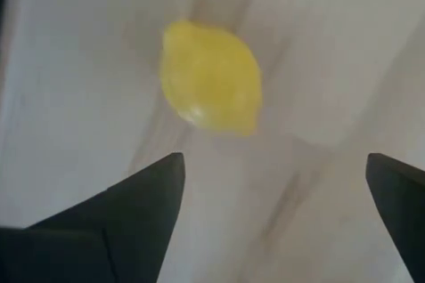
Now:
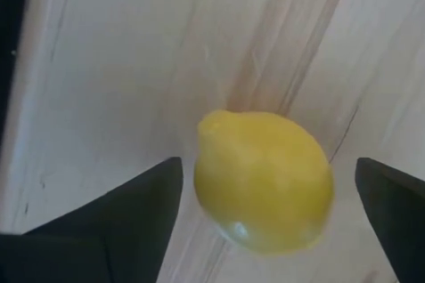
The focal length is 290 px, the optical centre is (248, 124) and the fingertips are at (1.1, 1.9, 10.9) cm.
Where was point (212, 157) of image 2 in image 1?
[175, 59]
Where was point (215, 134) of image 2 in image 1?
[177, 44]
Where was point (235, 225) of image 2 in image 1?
[191, 110]
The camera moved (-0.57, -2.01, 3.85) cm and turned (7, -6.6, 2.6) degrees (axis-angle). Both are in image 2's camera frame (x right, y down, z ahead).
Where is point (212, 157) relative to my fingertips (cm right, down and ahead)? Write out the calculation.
Same point in image 1: (175, 59)
Lens distortion: small
Without the rotation = (175, 59) rotated by (-7, 6.6, -2.6) degrees = (209, 99)
Disparity in y = 99 − 157 = -58 px
Pixels from centre = 99 − 124 = -25 px
Depth = (focal length × move down − pixels from centre × move ahead) ÷ disparity = (290 × (-2.01) − (-25) × 3.85) ÷ (-58) = (-582.9 − (-96.25)) ÷ (-58) = -486.65 ÷ (-58) = 8.4 cm
Right of the camera = (x − centre x) × depth ÷ focal length = (212 − 248) × 8.4 ÷ 290 = -1.0 cm
Down from the camera = (y − centre y) × depth ÷ focal length = (157 − 124) × 8.4 ÷ 290 = 1.0 cm
Offset = (right, down, depth) − fingertips = (-1.0, 1.0, 8.4) − (1.1, 1.9, 10.9) = (-2.1, -0.9, -2.5) cm
Between the fingers? maybe
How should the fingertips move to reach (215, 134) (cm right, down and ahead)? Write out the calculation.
Same point in image 1: (177, 44)
Lens distortion: small
Without the rotation = (177, 44) rotated by (-7, 6.6, -2.6) degrees = (210, 85)
Disparity in y = 85 − 134 = -49 px
Pixels from centre = 85 − 124 = -39 px
Depth = (focal length × move down − pixels from centre × move ahead) ÷ disparity = (290 × (-2.01) − (-39) × 3.85) ÷ (-49) = (-582.9 − (-150.15)) ÷ (-49) = -432.75 ÷ (-49) = 8.8 cm
Right of the camera = (x − centre x) × depth ÷ focal length = (215 − 248) × 8.8 ÷ 290 = -1.0 cm
Down from the camera = (y − centre y) × depth ÷ focal length = (134 − 124) × 8.8 ÷ 290 = 0.3 cm
Offset = (right, down, depth) − fingertips = (-1.0, 0.3, 8.8) − (1.1, 1.9, 10.9) = (-2.1, -1.6, -2.1) cm
Between the fingers? no
